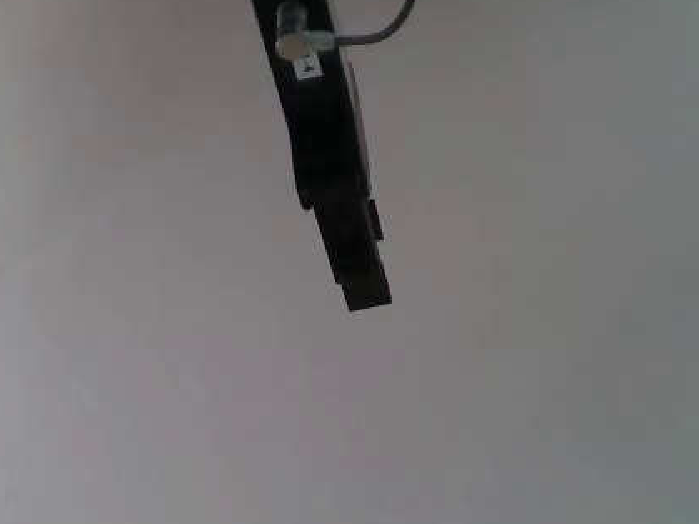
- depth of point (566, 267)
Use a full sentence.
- From the viewpoint of this photo, point (566, 267) is 53.2 cm away.
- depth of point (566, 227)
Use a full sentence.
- From the viewpoint of this photo, point (566, 227) is 53.8 cm away.
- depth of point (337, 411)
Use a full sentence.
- From the viewpoint of this photo, point (337, 411) is 53.4 cm away.
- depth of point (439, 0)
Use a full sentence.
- From the viewpoint of this photo, point (439, 0) is 62.0 cm away.
